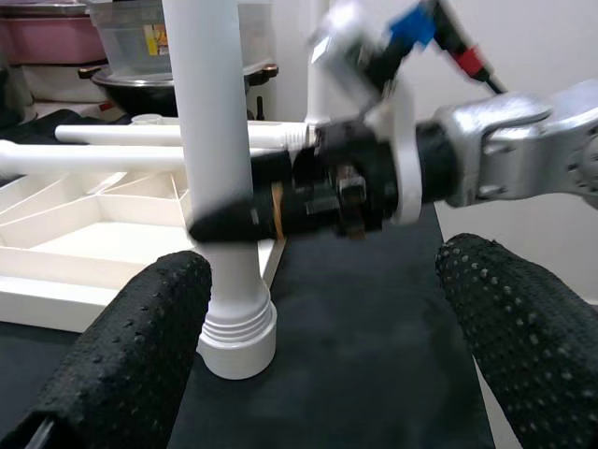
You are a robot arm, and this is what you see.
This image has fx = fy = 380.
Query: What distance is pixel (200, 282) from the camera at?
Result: 9.1 centimeters
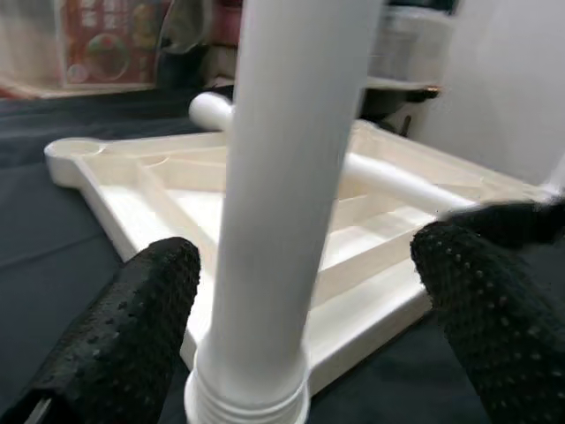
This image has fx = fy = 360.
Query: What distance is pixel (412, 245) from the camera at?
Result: 10.1 centimeters
